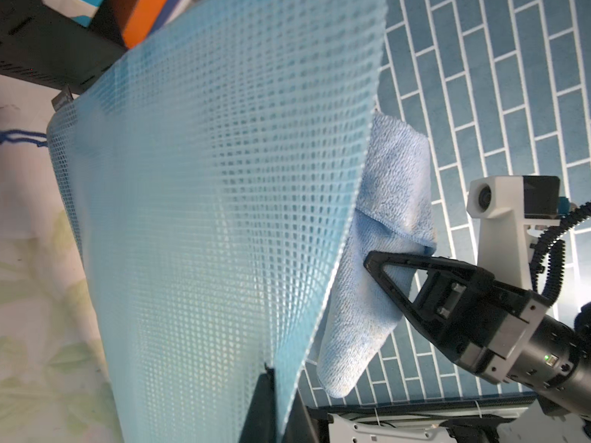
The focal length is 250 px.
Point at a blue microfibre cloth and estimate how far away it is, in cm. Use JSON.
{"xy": [392, 214], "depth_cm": 21.6}
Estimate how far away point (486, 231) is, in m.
0.233
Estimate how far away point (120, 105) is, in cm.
11.1
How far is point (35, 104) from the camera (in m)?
0.247
